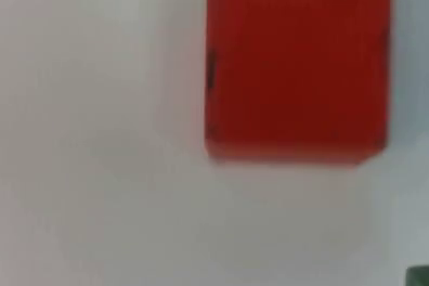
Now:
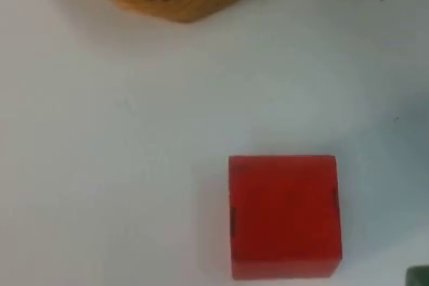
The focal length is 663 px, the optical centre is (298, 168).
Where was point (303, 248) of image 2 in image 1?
[324, 128]
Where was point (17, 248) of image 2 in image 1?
out of view
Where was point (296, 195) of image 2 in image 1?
[318, 37]
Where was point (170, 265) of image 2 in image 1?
[114, 128]
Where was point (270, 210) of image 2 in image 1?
[272, 59]
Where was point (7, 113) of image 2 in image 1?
out of view
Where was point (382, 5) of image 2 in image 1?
out of view
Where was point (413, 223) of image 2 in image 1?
out of view
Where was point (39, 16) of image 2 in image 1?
out of view
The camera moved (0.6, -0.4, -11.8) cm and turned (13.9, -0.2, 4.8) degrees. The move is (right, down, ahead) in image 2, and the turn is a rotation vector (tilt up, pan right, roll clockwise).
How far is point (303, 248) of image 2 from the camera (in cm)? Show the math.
Same point in image 1: (324, 128)
Lens distortion: small
With the camera's turn undone = (324, 128) rotated by (-13.9, 0.2, -4.8) degrees = (330, 288)
Parallax in y = 288 - 248 = 40 px
Pixels from centre = 288 - 168 = 120 px
Depth = (focal length * move down - pixels from centre * move ahead) / parallax = (663 * (-0.4) - 120 * (-11.8)) / 40 = (-265.2 - (-1416)) / 40 = 1150.8 / 40 = 28.8 cm
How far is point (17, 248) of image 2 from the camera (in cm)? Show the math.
Same point in image 1: out of view, so can't triangulate
Estimated depth ~ 32.6 cm
